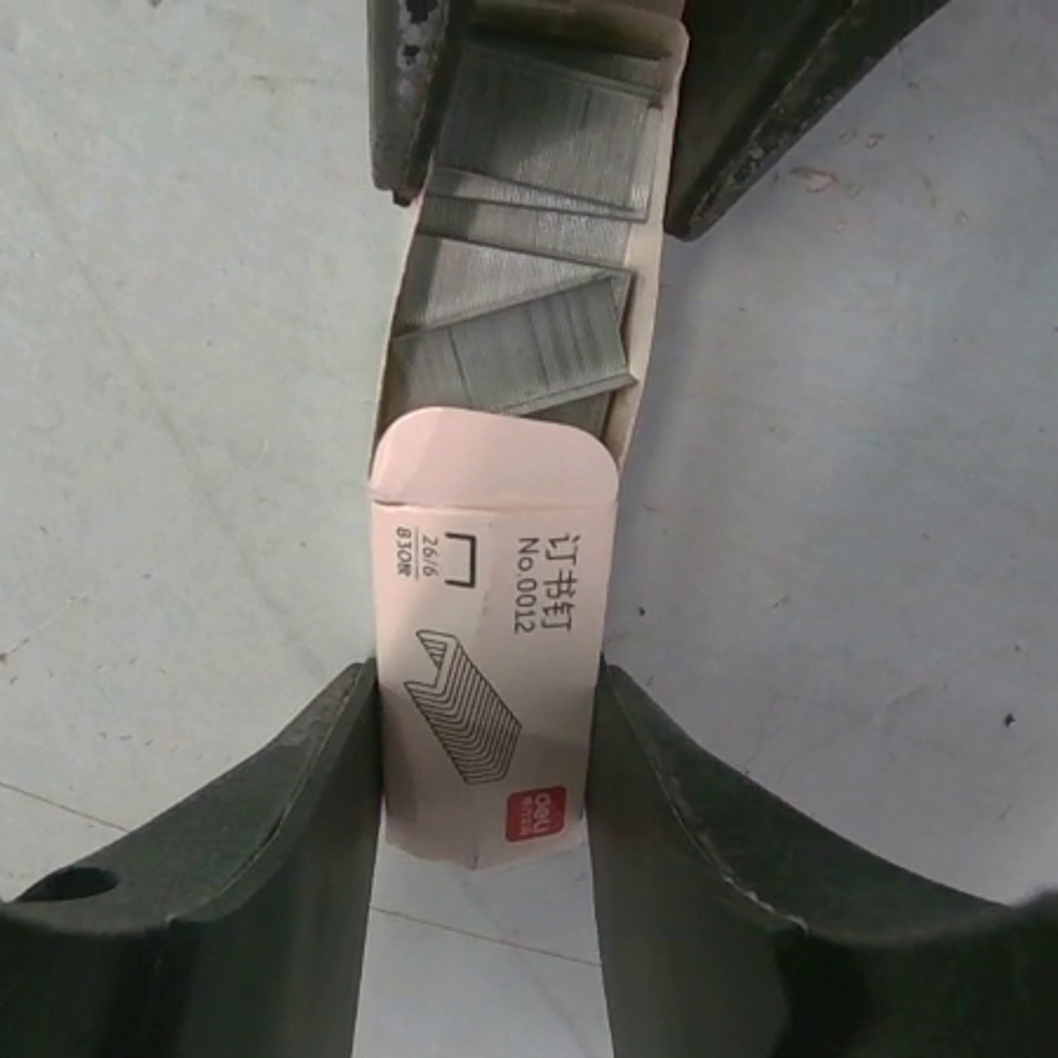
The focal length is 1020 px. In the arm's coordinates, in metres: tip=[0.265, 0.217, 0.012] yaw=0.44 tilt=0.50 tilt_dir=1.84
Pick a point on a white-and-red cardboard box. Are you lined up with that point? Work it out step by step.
White-and-red cardboard box: pixel (492, 659)
Going straight down, the gripper lands at: (479, 679)
Offset right in the image ≈ 0.000 m
Offset up in the image ≈ 0.014 m
Image right, in the arm's axes = (cos(yaw), sin(yaw)) = (cos(0.44), sin(0.44)) = (0.905, 0.426)
Image up, in the arm's axes = (-sin(yaw), cos(yaw)) = (-0.426, 0.905)
Move = offset right × image right + offset up × image up = 0.000 × (0.905, 0.426) + 0.014 × (-0.426, 0.905) = (-0.006, 0.013) m
Target = tip + move = (0.265, 0.217) + (-0.006, 0.013) = (0.259, 0.230) m
Distance to move = √((-0.006)² + 0.013²) = 0.014 m
Lined up (within 0.02 m)? 0.014 < 0.02, so yes
